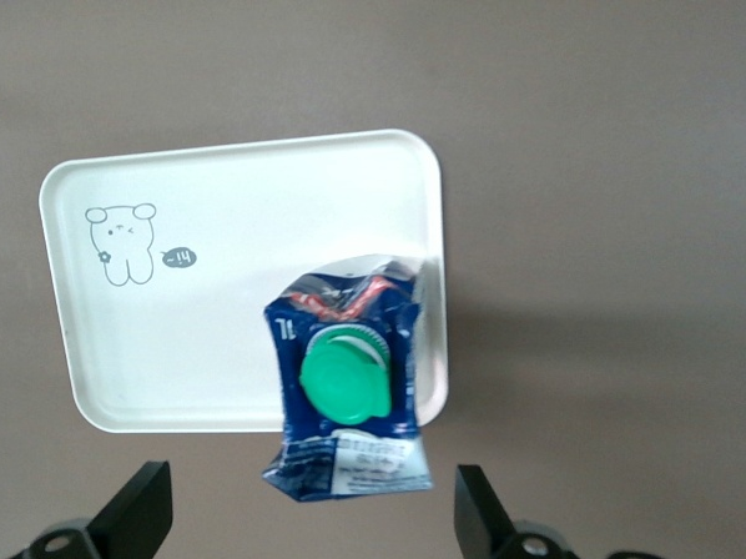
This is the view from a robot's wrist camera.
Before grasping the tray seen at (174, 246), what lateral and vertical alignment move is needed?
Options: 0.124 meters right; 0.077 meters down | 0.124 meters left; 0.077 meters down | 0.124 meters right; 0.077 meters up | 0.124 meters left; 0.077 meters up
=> 0.124 meters left; 0.077 meters up
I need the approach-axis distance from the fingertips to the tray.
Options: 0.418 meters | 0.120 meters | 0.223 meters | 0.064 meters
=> 0.223 meters
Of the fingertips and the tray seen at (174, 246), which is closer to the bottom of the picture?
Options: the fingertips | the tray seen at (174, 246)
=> the fingertips
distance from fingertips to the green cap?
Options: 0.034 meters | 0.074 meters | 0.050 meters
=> 0.034 meters
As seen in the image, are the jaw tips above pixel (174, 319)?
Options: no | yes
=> no
